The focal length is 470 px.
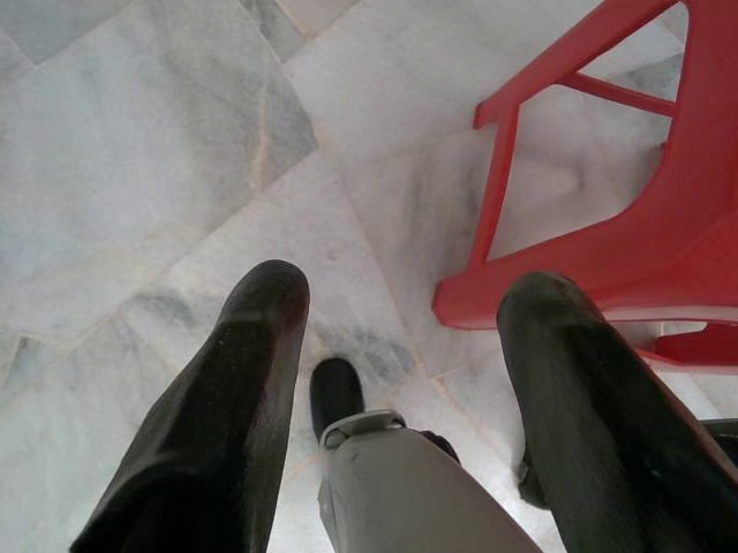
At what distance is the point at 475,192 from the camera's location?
26.77 inches

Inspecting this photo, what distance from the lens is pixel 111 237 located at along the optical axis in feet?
2.092

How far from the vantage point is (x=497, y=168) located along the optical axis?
56.2 cm

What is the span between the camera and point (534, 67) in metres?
0.527

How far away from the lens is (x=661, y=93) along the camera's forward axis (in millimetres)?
718

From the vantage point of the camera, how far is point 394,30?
0.683 m

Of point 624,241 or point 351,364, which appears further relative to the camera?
point 351,364

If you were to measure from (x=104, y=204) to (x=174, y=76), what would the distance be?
0.665 ft

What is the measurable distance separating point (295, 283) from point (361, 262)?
560 millimetres

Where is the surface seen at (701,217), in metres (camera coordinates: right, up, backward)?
(0.177, 0.033, -0.248)

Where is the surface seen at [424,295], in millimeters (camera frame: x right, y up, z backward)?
(78, -25, -662)

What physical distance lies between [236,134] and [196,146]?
0.190 feet

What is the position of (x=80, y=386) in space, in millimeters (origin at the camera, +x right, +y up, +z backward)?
(-384, -144, -624)

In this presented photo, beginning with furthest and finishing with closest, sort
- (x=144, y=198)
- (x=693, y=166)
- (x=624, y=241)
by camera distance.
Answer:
(x=144, y=198) > (x=624, y=241) > (x=693, y=166)

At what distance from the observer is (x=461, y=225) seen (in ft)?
2.214

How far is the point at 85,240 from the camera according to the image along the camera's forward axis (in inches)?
25.00

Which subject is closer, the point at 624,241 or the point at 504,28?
the point at 624,241

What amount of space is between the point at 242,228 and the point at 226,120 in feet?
0.507

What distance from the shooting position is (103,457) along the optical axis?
24.47 inches

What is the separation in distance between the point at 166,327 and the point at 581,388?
0.647m

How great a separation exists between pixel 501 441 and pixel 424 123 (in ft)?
1.527

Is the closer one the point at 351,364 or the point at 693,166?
the point at 693,166

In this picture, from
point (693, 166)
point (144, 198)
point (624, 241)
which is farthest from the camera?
point (144, 198)
